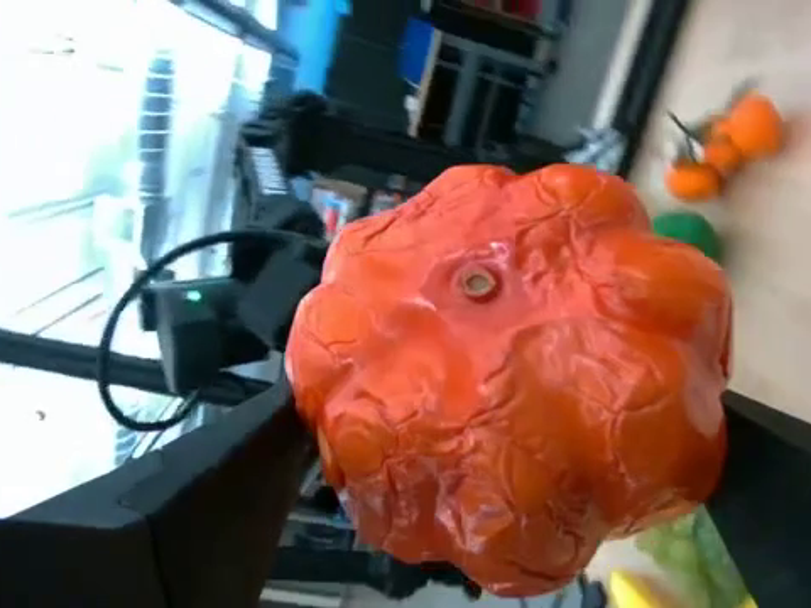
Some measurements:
Relative move from jaws to the pepper near (507, 357)? -> Right: 0 centimetres, up: 2 centimetres, back: 2 centimetres.
Looking at this frame, how far are the fingertips from the green lime near (698, 230)? -> 40 centimetres.
